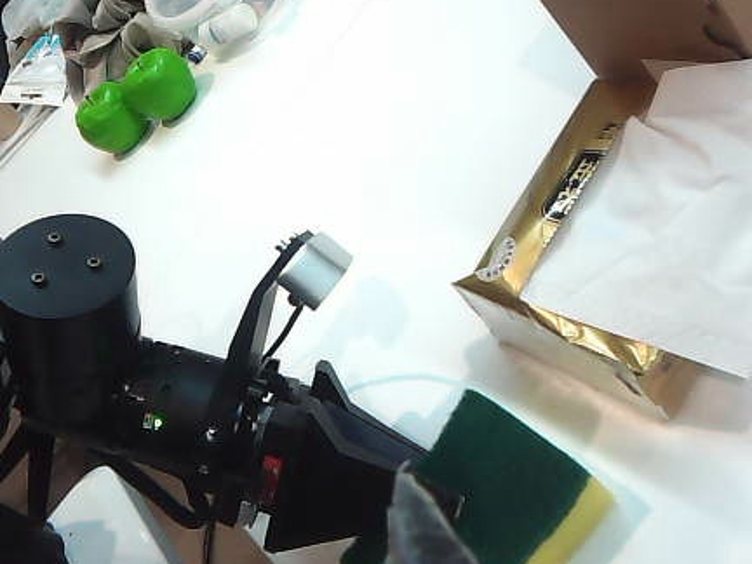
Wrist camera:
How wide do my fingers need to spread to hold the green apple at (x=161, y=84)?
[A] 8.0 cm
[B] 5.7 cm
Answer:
A
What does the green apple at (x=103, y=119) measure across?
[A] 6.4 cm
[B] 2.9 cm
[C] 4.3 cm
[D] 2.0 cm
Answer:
A
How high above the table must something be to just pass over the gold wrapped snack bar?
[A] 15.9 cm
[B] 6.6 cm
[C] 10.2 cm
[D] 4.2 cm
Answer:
B
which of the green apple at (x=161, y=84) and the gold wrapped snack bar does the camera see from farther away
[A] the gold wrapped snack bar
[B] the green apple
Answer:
B
